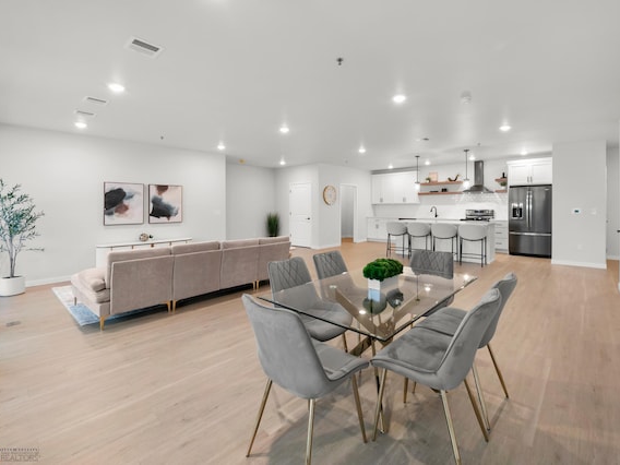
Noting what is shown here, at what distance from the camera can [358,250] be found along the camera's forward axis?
9.14 m

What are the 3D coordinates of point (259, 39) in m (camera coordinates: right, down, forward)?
(-0.42, -1.62, 2.74)

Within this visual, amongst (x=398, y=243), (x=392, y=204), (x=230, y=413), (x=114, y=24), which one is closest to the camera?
(x=230, y=413)

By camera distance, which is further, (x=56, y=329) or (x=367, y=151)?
(x=367, y=151)

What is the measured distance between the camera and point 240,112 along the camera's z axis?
15.7ft

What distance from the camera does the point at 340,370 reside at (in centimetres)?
160

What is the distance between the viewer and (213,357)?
9.32 ft

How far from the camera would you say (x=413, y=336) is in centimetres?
200

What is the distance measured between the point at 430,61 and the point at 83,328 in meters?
4.51

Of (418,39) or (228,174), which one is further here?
(228,174)

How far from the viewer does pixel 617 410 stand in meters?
1.93

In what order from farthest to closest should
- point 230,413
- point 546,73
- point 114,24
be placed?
point 546,73 → point 114,24 → point 230,413

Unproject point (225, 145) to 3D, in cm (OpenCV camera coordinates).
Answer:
(-183, -189, 712)

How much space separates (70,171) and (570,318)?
26.2 ft

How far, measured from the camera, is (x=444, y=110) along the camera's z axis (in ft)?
14.7

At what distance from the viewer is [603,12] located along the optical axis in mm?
2236

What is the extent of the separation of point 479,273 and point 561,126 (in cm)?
286

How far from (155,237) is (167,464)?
6.19 m

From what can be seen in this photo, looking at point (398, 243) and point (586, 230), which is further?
point (398, 243)

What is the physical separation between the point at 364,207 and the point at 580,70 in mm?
8171

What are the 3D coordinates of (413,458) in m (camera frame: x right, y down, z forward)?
(0.52, 1.14, 1.61)

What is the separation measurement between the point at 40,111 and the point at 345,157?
6152 millimetres

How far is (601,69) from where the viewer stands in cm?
314
